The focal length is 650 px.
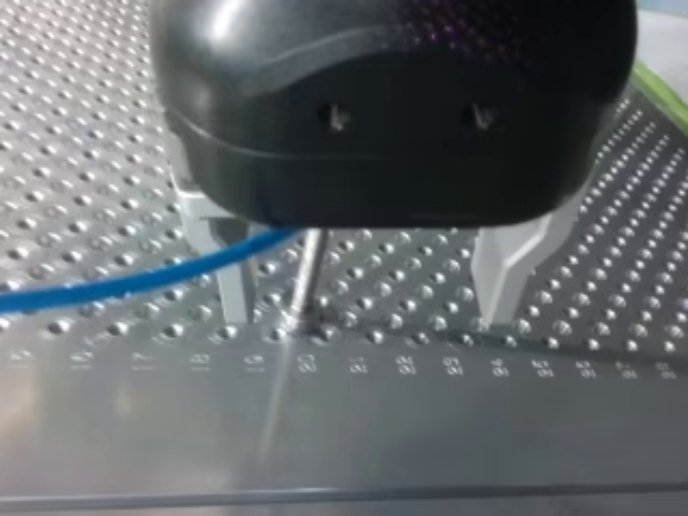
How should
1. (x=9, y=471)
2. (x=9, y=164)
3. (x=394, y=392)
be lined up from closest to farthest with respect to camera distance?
(x=9, y=471) < (x=394, y=392) < (x=9, y=164)

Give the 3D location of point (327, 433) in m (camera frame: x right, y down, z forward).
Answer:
(-0.006, 0.060, 0.222)

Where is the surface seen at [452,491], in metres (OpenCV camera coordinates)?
(0.036, 0.077, 0.215)

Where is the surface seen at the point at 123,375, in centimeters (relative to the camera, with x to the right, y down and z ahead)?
(-7.6, 4.0, 22.2)

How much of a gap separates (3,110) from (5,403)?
0.19 meters

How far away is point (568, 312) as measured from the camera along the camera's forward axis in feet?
1.01

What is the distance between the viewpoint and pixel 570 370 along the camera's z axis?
27.5cm

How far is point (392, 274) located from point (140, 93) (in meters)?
0.19

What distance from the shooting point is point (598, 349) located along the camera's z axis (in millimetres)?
290

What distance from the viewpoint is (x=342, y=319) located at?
0.27m

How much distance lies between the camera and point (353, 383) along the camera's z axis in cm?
24.2

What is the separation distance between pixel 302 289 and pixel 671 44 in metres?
0.68

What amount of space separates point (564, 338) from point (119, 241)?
0.647 feet

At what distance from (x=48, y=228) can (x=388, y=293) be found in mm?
147

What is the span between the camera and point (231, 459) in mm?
205

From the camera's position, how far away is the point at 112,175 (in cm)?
31.2

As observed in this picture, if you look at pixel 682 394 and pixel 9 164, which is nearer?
pixel 682 394

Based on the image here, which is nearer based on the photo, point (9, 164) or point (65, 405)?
point (65, 405)

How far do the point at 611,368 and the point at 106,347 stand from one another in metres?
0.20

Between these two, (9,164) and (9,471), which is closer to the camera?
(9,471)

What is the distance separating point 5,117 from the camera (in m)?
0.33

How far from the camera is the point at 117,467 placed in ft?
0.64

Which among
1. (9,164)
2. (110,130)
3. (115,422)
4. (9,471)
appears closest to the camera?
(9,471)
